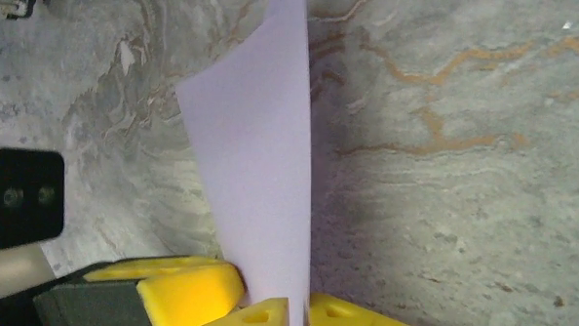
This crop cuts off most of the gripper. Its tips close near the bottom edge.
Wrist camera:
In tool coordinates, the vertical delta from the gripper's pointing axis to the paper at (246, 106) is 0.035m up.
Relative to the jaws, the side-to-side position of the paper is 0.017m to the left.
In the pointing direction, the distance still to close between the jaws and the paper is 0.061m.
